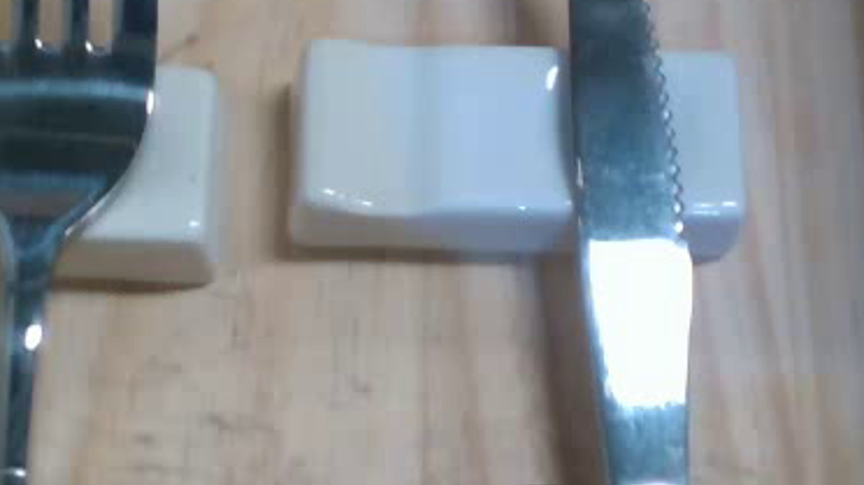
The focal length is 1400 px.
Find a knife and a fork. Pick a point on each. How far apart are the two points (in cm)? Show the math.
Knife: at (628, 196), depth ≈ 22.5 cm
Fork: at (40, 117), depth ≈ 21.6 cm
Offset across the image ≈ 9.2 cm
Depth offset = 22.5 - 21.6 = 0.9 cm
Straight-line distance = sqrt(offset across the image^2 + depth offset^2) = sqrt(9.2^2 + 0.9^2) = 9.2 cm
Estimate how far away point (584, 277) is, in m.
0.23
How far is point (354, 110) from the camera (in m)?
0.23
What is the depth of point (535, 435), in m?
0.23
